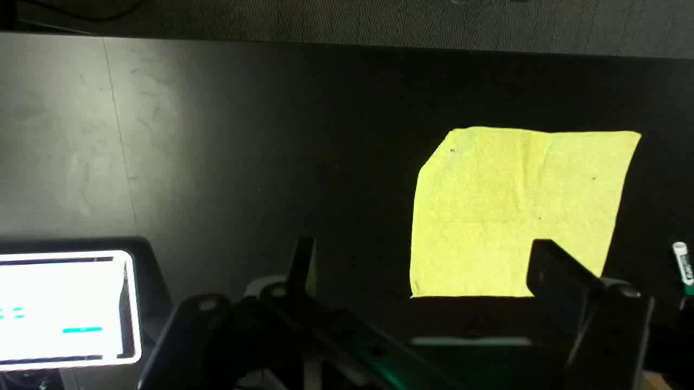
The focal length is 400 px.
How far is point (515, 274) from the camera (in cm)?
71.7
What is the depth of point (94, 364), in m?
0.695
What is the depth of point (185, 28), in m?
1.222
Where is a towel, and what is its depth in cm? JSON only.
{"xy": [519, 186], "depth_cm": 65.2}
